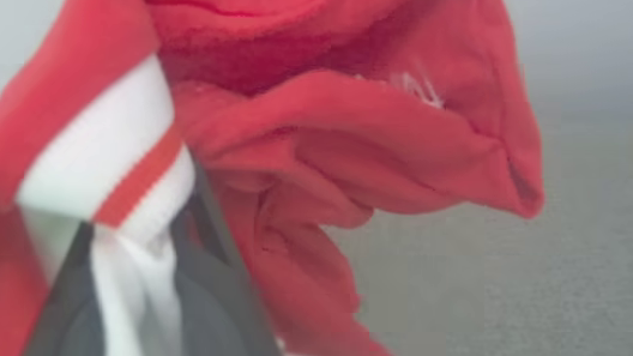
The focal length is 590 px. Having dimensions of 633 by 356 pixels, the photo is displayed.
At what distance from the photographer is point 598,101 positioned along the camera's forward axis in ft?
1.991

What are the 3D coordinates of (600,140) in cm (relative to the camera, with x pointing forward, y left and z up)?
(42.8, -18.0, 2.5)

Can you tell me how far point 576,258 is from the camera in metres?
0.369

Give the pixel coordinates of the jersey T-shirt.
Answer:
[321,113]

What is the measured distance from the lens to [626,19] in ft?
1.748

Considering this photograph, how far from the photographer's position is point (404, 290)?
0.351 metres

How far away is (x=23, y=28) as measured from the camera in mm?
513

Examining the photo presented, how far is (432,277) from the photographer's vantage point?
1.171 ft

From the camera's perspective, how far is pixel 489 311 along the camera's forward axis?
345 millimetres

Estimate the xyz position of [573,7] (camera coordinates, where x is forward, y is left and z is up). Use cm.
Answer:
(52.2, -20.5, 14.0)

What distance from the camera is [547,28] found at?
0.536 m
